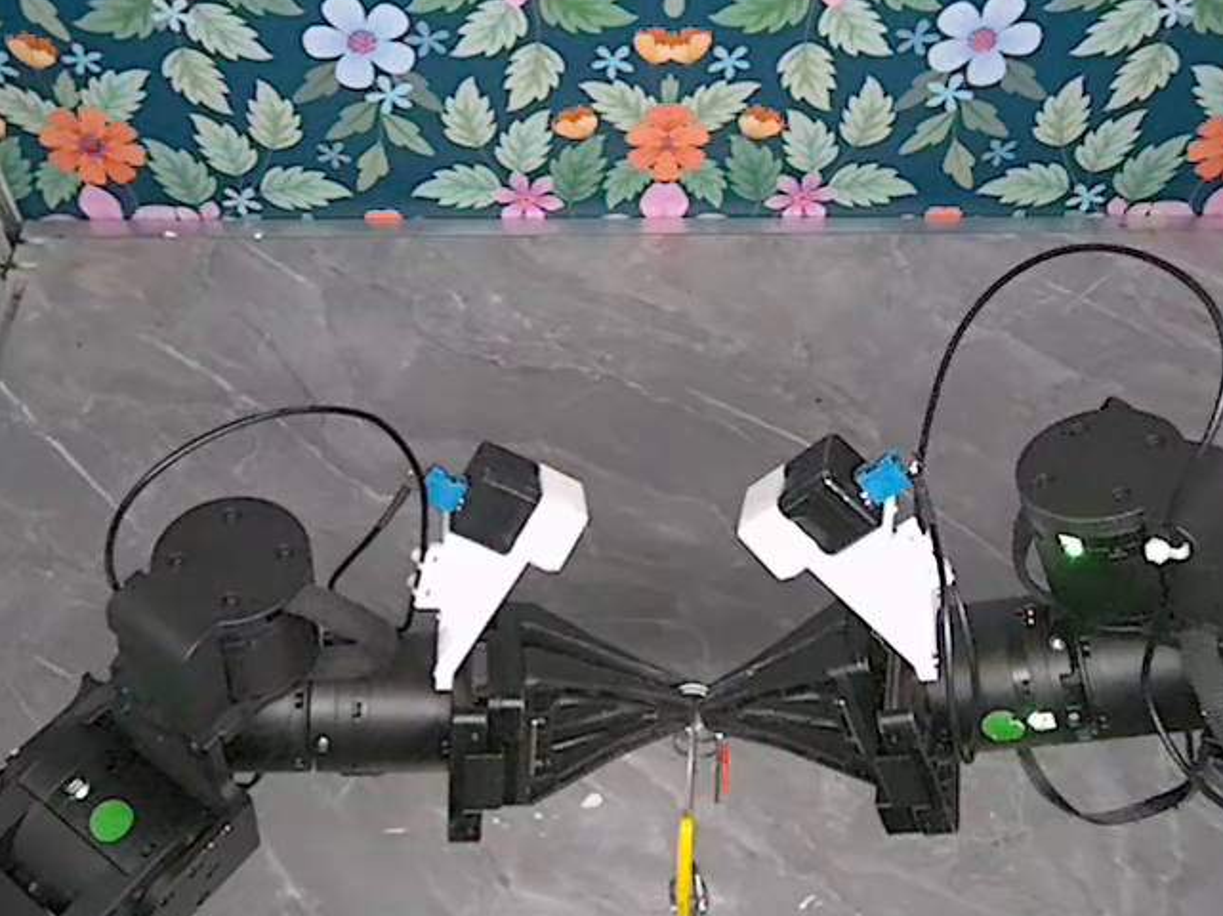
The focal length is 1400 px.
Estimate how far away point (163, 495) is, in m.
1.06
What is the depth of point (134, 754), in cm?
53.6
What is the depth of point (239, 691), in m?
0.52
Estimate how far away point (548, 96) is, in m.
1.16
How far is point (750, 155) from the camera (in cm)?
121.1
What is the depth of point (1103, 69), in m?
1.15
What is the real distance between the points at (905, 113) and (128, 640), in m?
0.87
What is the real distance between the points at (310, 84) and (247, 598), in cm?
74.3
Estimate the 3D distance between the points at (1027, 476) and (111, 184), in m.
0.97
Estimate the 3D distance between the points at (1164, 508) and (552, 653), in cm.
24.3
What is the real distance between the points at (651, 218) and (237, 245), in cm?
36.9
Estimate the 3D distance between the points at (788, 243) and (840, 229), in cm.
5.4
